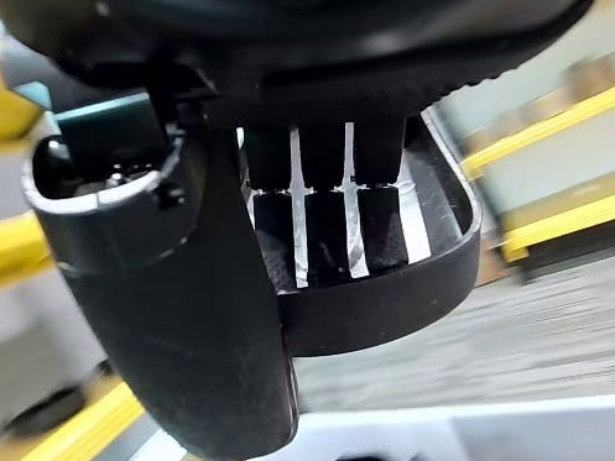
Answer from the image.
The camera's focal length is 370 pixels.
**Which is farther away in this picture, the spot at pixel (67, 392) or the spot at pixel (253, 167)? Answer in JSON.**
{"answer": "spot at pixel (67, 392)"}

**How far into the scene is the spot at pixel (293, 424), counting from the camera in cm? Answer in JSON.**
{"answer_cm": 10.1}

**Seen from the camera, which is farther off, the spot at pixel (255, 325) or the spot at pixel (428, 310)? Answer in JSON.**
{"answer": "spot at pixel (428, 310)"}

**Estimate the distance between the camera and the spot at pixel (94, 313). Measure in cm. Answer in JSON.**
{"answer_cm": 6.9}

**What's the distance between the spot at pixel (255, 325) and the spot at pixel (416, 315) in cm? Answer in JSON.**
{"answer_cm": 5.0}

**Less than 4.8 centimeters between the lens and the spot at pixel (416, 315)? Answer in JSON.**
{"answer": false}

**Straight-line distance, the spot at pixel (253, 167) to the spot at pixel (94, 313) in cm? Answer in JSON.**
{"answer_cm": 7.0}

